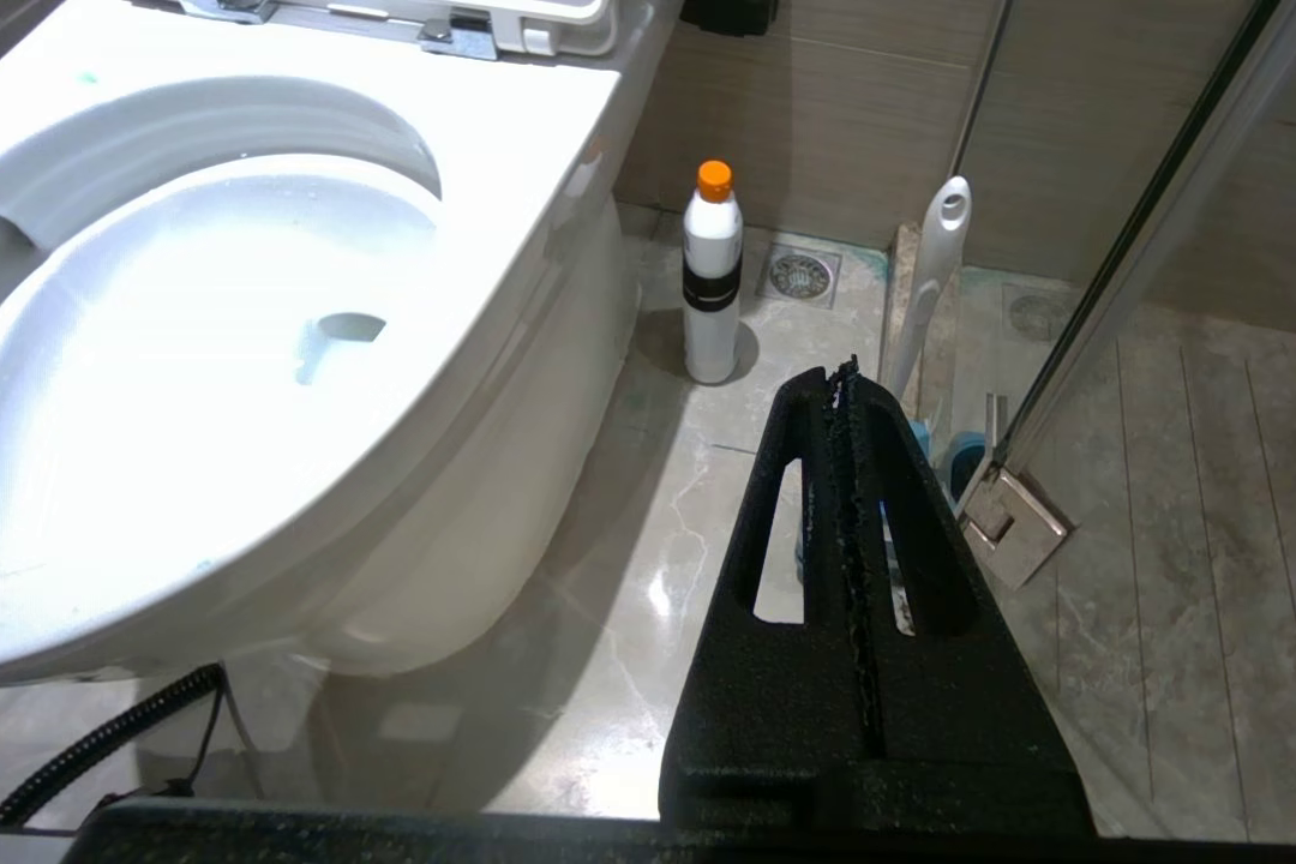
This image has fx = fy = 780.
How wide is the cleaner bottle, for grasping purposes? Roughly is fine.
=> My estimate is 0.06 m.
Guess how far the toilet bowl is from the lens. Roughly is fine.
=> Maybe 0.62 m.
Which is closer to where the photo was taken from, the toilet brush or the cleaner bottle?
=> The toilet brush is nearer.
